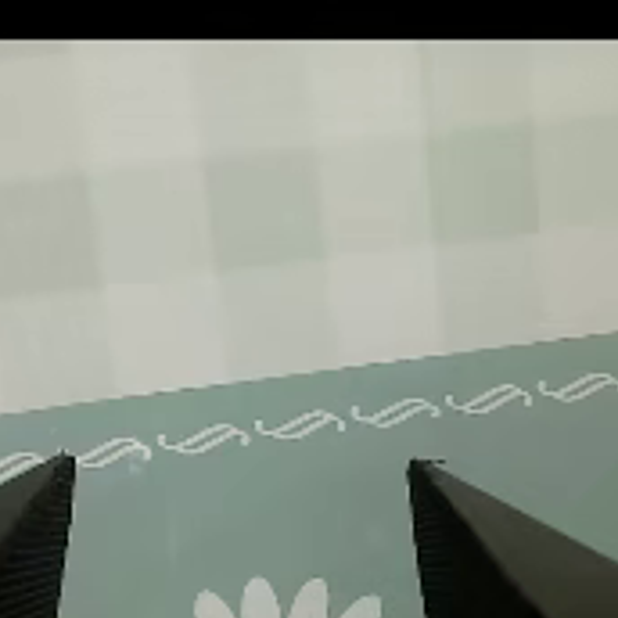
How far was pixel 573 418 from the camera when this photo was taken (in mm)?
325

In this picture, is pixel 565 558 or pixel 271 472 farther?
pixel 271 472

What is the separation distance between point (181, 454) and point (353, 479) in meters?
0.063

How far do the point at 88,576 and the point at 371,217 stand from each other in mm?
163

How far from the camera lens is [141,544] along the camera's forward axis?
11.83 inches

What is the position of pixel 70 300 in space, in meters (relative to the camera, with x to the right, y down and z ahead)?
(-0.083, -0.003, 0.295)

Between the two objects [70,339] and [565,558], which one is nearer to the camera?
[565,558]

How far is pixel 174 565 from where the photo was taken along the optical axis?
11.91 inches

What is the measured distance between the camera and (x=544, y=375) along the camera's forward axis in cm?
32.2

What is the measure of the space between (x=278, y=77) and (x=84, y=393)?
0.424ft

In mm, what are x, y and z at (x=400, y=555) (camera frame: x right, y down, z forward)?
(34, 90, 315)

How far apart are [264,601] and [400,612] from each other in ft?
0.167

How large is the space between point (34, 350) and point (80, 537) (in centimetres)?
6.8

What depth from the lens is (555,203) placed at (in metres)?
0.321

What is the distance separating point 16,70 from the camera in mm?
291

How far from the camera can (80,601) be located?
11.71 inches

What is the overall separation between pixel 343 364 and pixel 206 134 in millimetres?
94

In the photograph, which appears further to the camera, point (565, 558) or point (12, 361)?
point (12, 361)

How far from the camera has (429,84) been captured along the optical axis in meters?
0.313

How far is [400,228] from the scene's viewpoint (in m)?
0.313

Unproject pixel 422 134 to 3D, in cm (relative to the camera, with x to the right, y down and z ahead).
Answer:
(4.0, -6.2, 31.3)
